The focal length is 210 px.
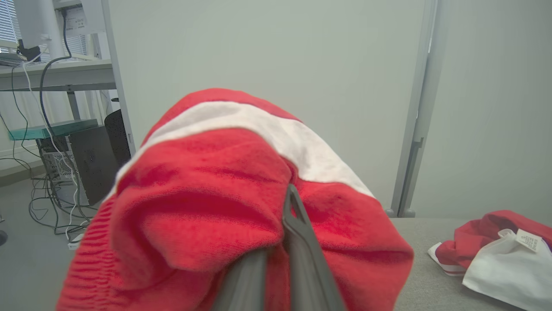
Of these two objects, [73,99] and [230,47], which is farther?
[73,99]

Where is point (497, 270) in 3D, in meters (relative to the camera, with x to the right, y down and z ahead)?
(0.281, 0.145, 0.250)

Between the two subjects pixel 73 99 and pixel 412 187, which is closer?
pixel 412 187

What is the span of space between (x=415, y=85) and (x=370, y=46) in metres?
0.185

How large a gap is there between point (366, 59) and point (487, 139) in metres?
0.465

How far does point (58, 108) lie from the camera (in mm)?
1667

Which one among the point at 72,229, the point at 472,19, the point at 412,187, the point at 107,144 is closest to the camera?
the point at 472,19

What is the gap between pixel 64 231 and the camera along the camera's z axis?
1.003m

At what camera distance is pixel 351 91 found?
645 millimetres

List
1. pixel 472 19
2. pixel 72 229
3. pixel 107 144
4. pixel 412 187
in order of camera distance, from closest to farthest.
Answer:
pixel 472 19 < pixel 412 187 < pixel 72 229 < pixel 107 144

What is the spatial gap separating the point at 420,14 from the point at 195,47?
2.129 ft

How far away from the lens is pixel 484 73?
588 mm

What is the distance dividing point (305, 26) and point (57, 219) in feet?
4.974

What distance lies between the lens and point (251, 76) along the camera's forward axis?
2.143 ft

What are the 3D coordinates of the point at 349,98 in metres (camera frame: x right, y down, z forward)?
(0.232, -0.175, 0.652)

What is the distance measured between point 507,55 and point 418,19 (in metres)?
0.285

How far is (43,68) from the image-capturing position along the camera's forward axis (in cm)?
77.3

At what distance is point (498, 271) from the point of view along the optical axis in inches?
9.77

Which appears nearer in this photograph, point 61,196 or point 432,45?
point 432,45

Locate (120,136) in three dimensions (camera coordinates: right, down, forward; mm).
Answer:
(-914, -110, 1243)

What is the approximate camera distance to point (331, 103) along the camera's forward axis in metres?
0.661

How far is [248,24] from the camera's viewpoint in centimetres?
60.4

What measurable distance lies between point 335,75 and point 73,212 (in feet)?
5.035
